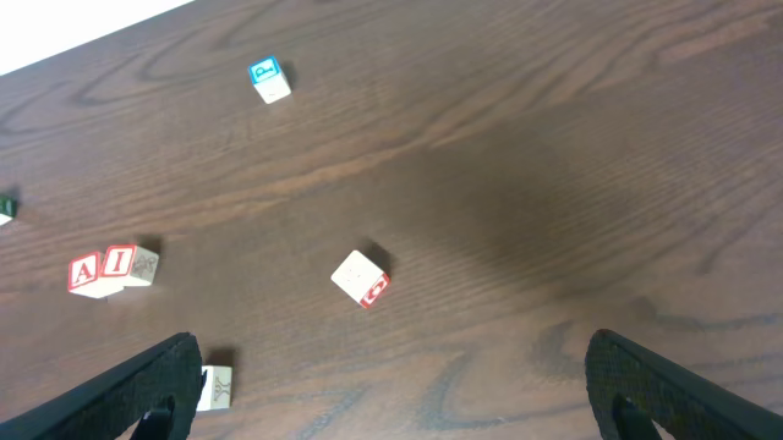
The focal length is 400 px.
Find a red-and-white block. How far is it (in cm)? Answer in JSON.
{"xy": [360, 276], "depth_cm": 30.1}
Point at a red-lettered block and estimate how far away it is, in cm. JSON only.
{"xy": [88, 285], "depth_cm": 34.6}
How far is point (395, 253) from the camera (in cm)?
33.5
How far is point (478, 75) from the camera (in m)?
0.391
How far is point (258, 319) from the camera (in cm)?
33.4
